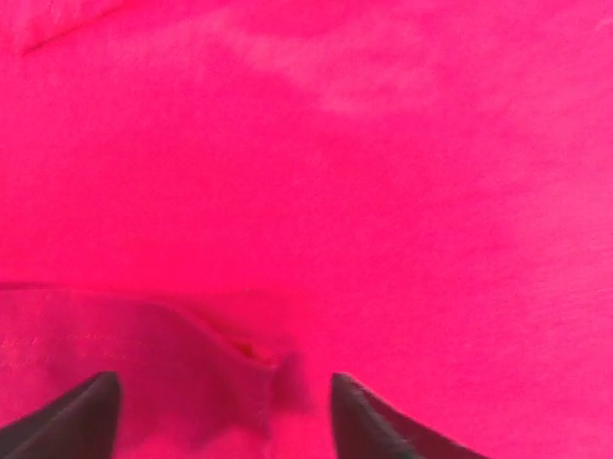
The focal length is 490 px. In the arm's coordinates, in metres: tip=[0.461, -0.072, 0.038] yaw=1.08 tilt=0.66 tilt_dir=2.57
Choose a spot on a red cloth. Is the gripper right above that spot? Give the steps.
Red cloth: pixel (262, 195)
Going straight down, the gripper lands at: (222, 359)
Offset right in the picture ≈ 0.013 m
Offset up in the picture ≈ 0.056 m
Picture right, in the arm's axes = (cos(yaw), sin(yaw)) = (cos(1.08), sin(1.08)) = (0.471, 0.882)
Picture up, in the arm's axes = (-sin(yaw), cos(yaw)) = (-0.882, 0.471)
Move = offset right * picture right + offset up * picture up = 0.013 * (0.471, 0.882) + 0.056 * (-0.882, 0.471) = (-0.043, 0.038) m
Target = tip + move = (0.461, -0.072) + (-0.043, 0.038) = (0.418, -0.034) m
Length of the move = sqrt((-0.043)^2 + 0.038^2) = 0.057 m
Lined up (within 0.02 m)? 0.057 >= 0.02, so no
